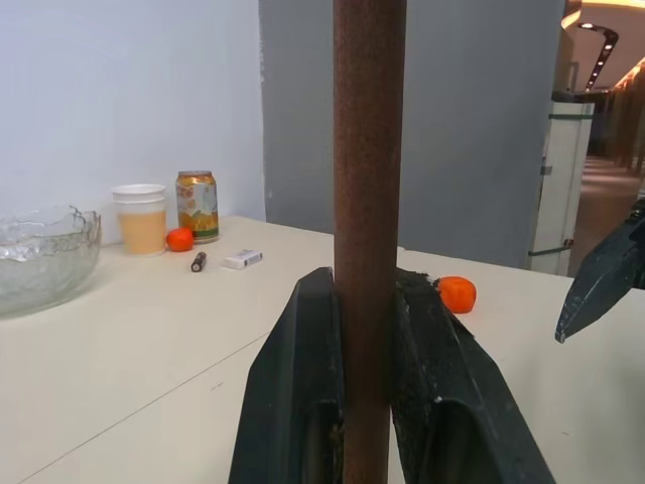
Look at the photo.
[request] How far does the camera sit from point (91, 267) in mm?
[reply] 476
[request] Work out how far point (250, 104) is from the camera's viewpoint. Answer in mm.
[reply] 875
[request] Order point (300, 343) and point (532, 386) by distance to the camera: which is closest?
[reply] point (300, 343)
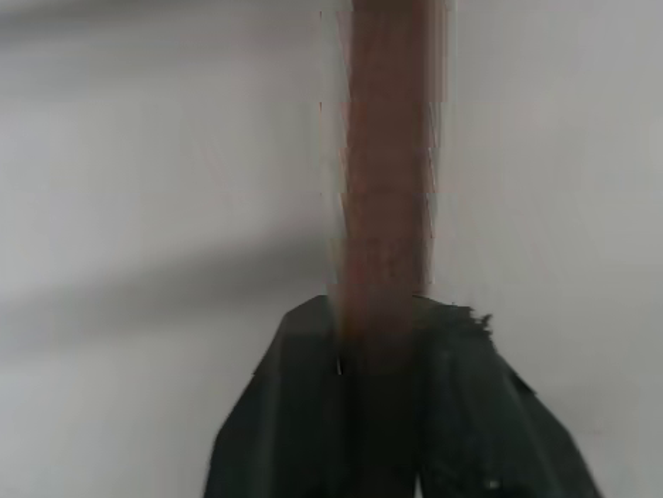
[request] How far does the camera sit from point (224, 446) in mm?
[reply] 65
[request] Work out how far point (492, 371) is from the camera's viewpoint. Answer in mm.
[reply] 70
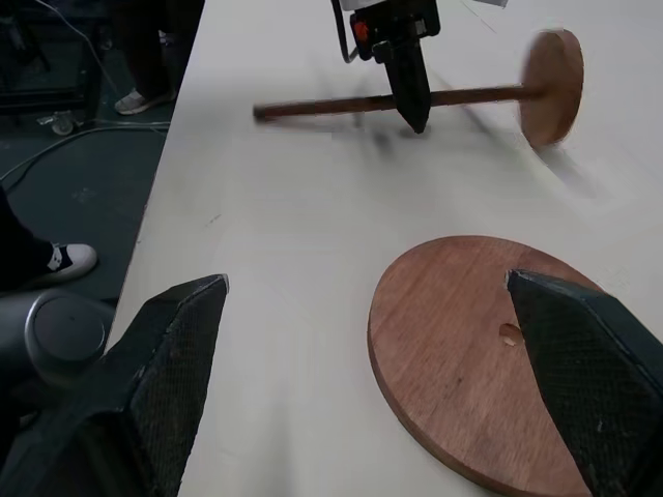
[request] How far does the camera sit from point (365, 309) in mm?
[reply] 221
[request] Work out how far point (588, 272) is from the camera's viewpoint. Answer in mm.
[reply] 250
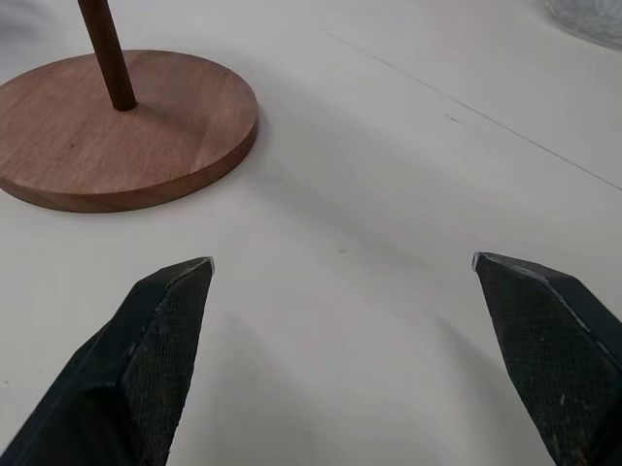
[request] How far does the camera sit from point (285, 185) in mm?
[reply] 194
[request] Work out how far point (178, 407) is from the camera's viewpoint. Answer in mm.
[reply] 76
